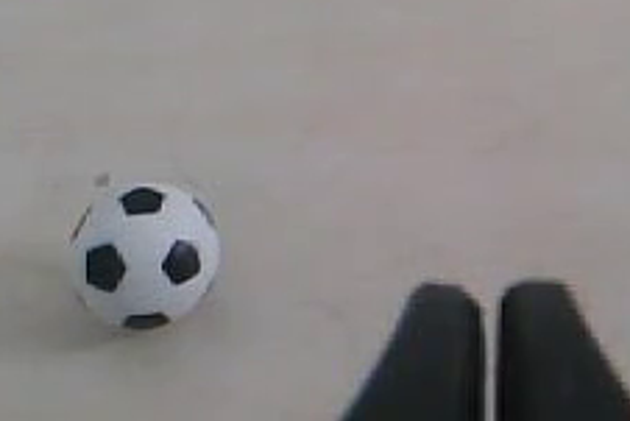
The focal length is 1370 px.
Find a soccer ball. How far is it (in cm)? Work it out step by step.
Pixel: (149, 238)
Edge pixels: (71, 257), (218, 257)
Span in pixels = 218 − 71 = 147 px
Real span ≈ 3.4 cm
Distance from the camera = focal length × real span / span in pixels = 1370 × 3.4 / 147 = 31.7 cm
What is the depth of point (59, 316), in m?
0.348
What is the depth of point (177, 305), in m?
0.331
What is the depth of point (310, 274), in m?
0.356
